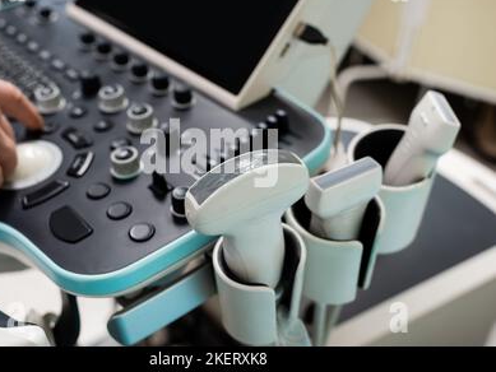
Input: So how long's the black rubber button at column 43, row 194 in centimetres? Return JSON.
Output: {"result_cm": 4.1}
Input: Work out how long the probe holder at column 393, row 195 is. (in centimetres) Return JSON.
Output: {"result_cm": 10.2}
